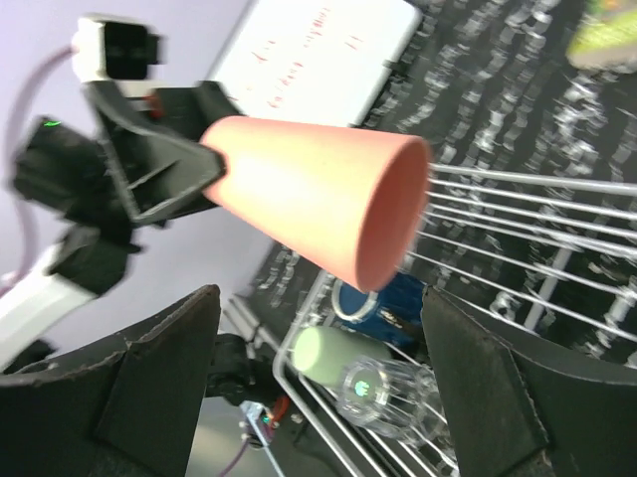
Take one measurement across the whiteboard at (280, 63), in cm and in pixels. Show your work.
Real span: about 32.9 cm
Edges: (216, 63), (385, 63)
Span in the image = 385 - 216 = 169 px
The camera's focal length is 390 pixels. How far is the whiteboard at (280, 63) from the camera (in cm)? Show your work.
Depth = focal length * real span / span in the image = 390 * 32.9 / 169 = 75.9 cm
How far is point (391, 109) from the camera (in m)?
0.740
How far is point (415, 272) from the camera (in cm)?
53.4
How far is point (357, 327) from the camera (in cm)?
43.7
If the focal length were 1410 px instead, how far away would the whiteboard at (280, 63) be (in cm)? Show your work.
Depth = focal length * real span / span in the image = 1410 * 32.9 / 169 = 274.5 cm
